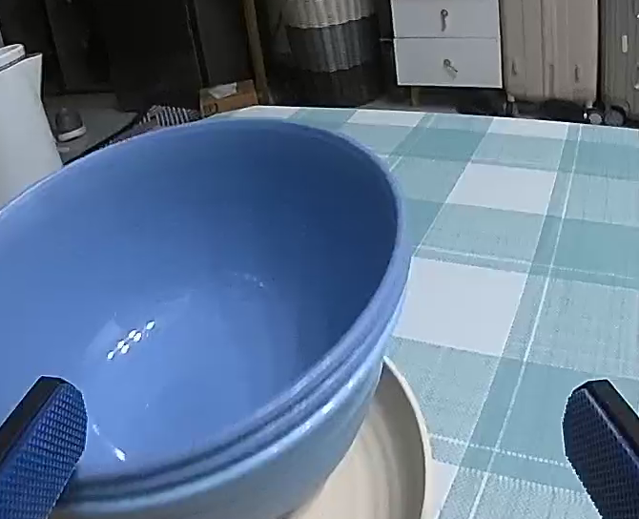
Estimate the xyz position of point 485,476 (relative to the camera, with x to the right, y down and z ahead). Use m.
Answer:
(0.079, 0.104, 0.258)

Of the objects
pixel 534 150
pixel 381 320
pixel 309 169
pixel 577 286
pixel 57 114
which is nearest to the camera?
pixel 381 320

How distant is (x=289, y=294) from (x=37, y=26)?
10.935 feet

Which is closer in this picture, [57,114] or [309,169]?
[309,169]

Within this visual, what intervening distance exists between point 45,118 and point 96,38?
2.282m

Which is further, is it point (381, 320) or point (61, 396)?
point (381, 320)

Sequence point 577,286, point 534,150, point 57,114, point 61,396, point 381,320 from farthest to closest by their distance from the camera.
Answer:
point 57,114 → point 534,150 → point 577,286 → point 381,320 → point 61,396

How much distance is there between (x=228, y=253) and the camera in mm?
280

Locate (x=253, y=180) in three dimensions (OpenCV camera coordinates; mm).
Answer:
(-30, -36, 267)

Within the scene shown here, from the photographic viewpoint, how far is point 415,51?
6.767 ft

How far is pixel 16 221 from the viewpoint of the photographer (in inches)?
9.73

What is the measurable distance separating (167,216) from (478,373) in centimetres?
18.6

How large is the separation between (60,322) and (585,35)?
1896 mm

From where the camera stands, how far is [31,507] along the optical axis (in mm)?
85

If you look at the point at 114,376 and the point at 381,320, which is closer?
the point at 381,320

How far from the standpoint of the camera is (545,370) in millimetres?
304

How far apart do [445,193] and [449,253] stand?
91mm

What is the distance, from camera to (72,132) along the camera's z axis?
8.318 ft

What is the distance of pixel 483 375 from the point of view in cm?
31.1

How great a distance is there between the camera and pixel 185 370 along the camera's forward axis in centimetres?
25.9

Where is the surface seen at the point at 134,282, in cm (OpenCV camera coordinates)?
(-9.1, 1.2, 27.9)

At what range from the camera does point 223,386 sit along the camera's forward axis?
247 mm

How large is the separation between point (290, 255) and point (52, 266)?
0.373 ft
